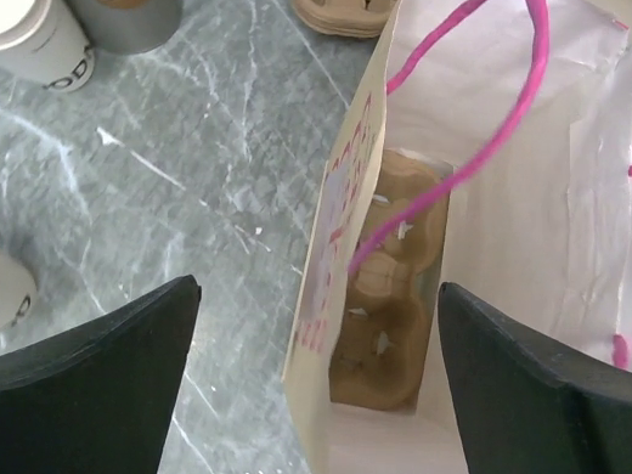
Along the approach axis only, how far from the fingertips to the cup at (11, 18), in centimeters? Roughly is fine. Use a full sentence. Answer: The along-axis distance from the fingertips to the cup at (11, 18) works out to 23 cm.
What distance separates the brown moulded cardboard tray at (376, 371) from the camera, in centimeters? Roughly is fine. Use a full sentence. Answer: From the viewpoint of this photo, the brown moulded cardboard tray at (376, 371) is 40 cm away.
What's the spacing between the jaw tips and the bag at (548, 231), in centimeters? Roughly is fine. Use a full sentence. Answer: Measured from the fingertips, the bag at (548, 231) is 17 cm away.
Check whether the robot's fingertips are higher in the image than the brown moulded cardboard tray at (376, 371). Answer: Yes.
